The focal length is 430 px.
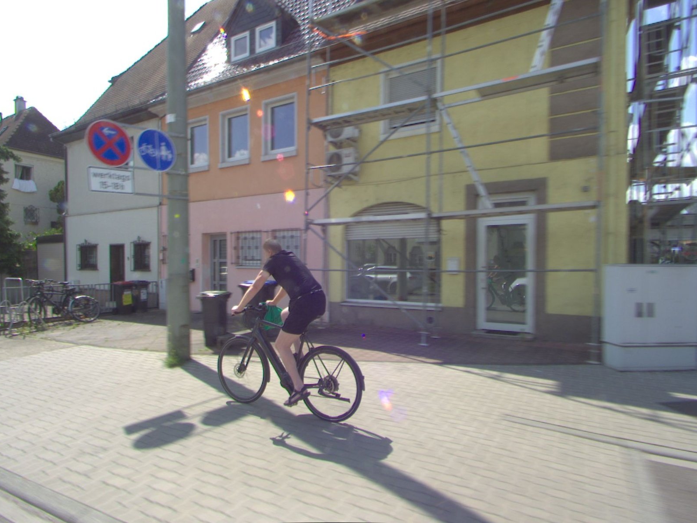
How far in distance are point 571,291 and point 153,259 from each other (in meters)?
11.7

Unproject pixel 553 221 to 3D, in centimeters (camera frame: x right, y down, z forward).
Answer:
(368, -69, 784)

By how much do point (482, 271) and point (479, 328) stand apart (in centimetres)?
110

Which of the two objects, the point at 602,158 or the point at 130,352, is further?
the point at 130,352

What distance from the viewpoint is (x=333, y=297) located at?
394 centimetres

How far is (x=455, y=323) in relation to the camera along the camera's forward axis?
8679mm

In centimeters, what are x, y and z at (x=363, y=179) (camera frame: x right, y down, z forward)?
(34, -179, 983)

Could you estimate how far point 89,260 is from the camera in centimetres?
1579

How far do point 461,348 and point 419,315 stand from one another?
176 centimetres

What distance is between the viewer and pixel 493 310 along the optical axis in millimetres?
13456

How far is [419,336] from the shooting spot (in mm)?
8367

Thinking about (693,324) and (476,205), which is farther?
(476,205)

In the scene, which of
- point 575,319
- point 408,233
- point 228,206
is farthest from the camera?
point 228,206

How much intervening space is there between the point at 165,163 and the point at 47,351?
13.2 feet

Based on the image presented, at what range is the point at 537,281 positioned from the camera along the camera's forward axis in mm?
7921

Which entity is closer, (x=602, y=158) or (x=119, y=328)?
(x=602, y=158)

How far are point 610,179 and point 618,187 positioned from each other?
0.17 metres

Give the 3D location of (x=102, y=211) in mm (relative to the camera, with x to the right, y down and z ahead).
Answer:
(-8846, -1744, 15058)

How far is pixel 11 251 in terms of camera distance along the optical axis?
17.4 metres

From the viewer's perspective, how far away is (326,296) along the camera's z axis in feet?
12.9

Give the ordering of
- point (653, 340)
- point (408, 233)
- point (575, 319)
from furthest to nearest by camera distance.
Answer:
1. point (408, 233)
2. point (575, 319)
3. point (653, 340)

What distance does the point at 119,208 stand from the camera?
14.6m

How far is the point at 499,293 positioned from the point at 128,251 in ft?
39.2
